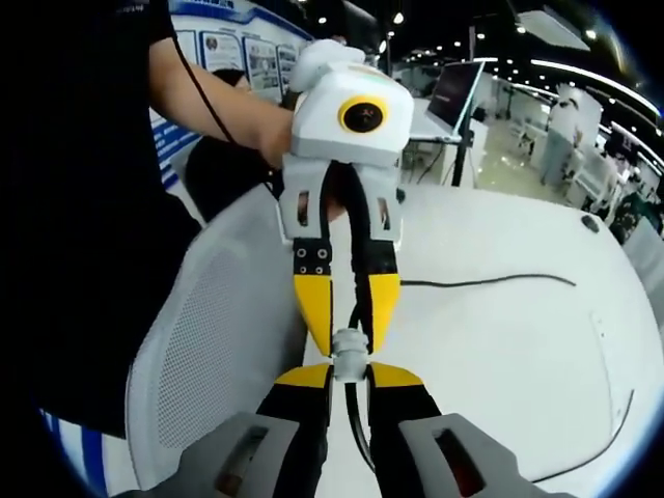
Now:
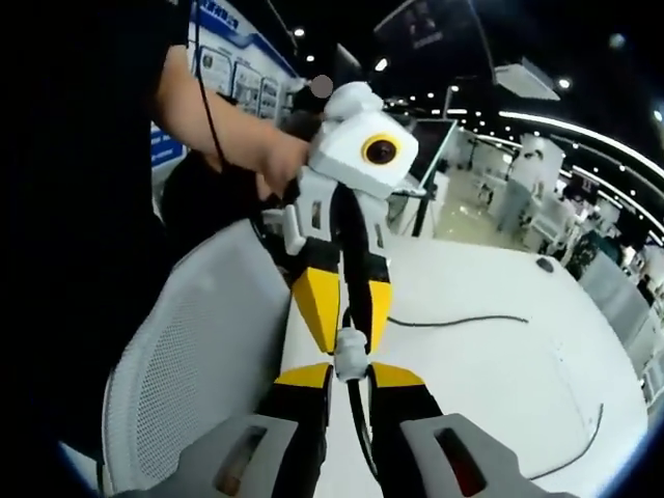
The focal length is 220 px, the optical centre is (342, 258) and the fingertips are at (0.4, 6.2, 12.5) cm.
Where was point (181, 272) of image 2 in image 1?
[196, 249]
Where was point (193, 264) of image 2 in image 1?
[209, 239]
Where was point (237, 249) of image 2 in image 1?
[254, 216]
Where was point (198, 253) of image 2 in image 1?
[214, 227]
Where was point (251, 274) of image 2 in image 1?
[274, 240]
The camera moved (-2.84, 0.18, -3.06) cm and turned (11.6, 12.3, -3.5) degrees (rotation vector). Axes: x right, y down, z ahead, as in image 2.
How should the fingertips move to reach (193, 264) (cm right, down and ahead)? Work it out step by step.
Match in image 1: (209, 239)
Lens distortion: too large to triangulate
Estimated depth ~ 23.2 cm
Right of the camera ~ -18.8 cm
Down from the camera ~ 0.8 cm
From the fingertips = (right, down, depth) - fingertips = (-18.8, 0.8, 23.2) - (0.4, 6.2, 12.5) = (-19.2, -5.4, 10.7) cm
Between the fingers? no
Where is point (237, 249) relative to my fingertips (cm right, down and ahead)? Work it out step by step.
Match in image 1: (254, 216)
Lens distortion: too large to triangulate
Estimated depth ~ 30.9 cm
Right of the camera ~ -16.1 cm
Down from the camera ~ -1.3 cm
From the fingertips = (right, down, depth) - fingertips = (-16.1, -1.3, 30.9) - (0.4, 6.2, 12.5) = (-16.5, -7.5, 18.4) cm
Between the fingers? no
